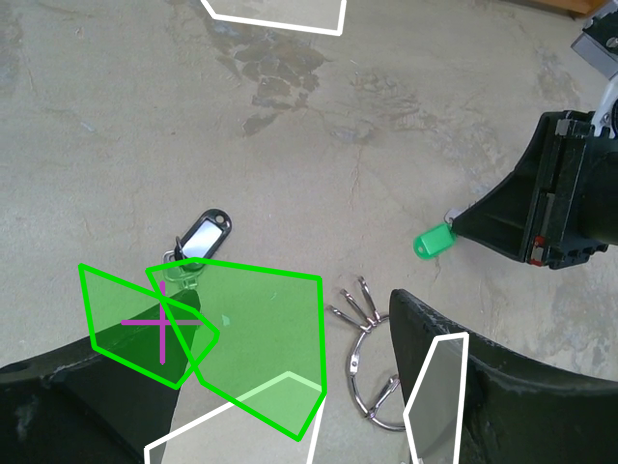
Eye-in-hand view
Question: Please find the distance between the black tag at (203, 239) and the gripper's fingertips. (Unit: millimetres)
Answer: 126mm.

